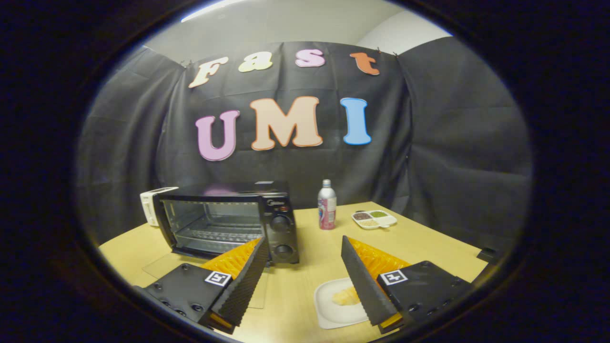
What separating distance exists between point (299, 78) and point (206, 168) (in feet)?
2.578

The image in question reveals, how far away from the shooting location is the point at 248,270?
0.267 ft

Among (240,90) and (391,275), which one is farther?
(240,90)

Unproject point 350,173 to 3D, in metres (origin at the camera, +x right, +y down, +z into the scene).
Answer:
(0.222, -0.028, 0.813)

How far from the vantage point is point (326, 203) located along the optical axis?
0.512 metres

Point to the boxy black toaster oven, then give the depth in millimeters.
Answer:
[228, 224], 444 millimeters

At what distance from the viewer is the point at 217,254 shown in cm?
28.2

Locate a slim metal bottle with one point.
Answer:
[327,204]

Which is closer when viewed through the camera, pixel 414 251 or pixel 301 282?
pixel 301 282

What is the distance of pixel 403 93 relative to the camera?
28.89 inches

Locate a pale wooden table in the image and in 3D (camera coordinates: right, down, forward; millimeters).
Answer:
(429,245), at (340, 220, 300)

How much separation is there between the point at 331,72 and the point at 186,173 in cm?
110.5

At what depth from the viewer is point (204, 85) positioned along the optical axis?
66.2 centimetres

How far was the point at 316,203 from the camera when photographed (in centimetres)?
80.4

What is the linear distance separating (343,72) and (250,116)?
2.079 ft

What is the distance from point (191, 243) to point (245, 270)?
1.184 feet

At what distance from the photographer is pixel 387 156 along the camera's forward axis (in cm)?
82.4

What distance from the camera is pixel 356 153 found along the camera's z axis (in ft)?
2.634

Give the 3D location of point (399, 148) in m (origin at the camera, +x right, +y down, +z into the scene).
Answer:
(0.552, -0.205, 0.822)

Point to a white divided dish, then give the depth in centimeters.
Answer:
[374,219], 52.1 centimeters

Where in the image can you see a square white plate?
(333,309)

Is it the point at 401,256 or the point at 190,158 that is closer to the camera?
the point at 401,256
